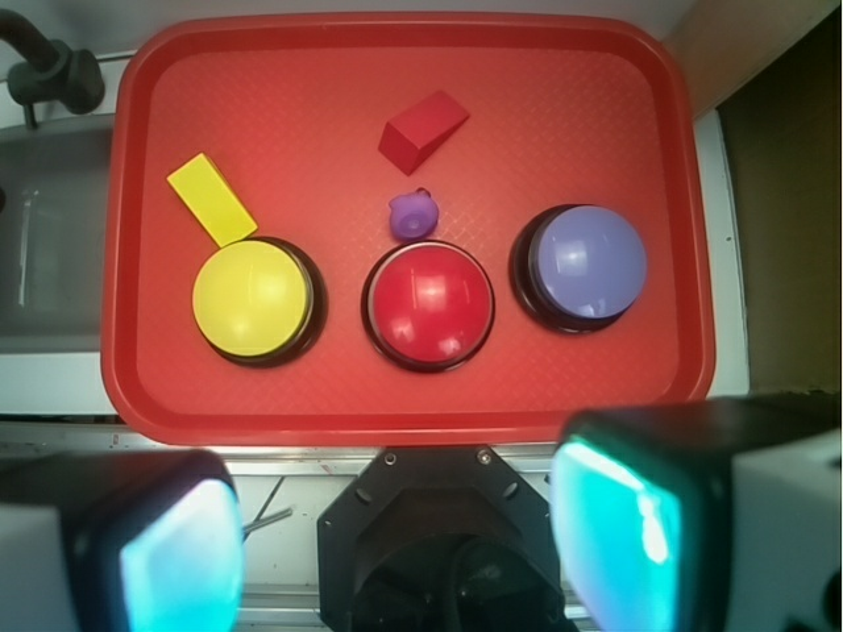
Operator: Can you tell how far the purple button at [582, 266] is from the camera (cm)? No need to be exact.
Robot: Looks like 26 centimeters.
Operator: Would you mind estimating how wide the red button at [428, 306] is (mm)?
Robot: Around 79 millimeters, I'd say.
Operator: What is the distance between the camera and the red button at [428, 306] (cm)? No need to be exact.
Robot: Somewhere near 26 centimeters.
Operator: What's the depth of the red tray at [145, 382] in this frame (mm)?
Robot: 287 millimeters.
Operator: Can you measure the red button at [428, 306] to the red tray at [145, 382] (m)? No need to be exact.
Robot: I'd say 0.20 meters.
